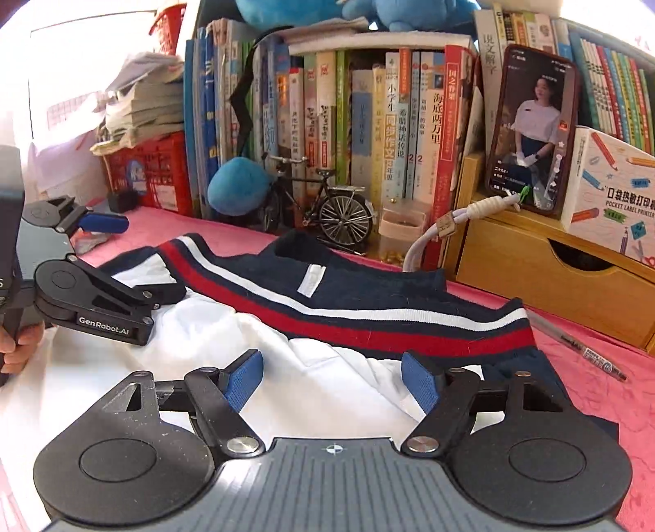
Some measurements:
Question: The pen @ (581, 348) closer than 51 cm to the lens? Answer yes or no.
Answer: yes

Question: Is it the wooden drawer box @ (552, 270) or point (309, 98) that's closer to the camera?
Answer: the wooden drawer box @ (552, 270)

Question: Need the closer of the small jar @ (401, 229) and the model bicycle @ (327, 205) to the camera.
Answer: the small jar

Question: What's the distance from my viewpoint to point (210, 157)?
Answer: approximately 36.9 cm

Question: What's the distance to the phone @ (532, 131) from the camera position?
Answer: approximately 21.5 cm

Question: Point (195, 103) and point (208, 279): which one is nearer to the camera?
Answer: point (208, 279)

Question: How far is point (171, 275) from the wooden drawer box @ (552, 270)?
Answer: approximately 32.8 cm

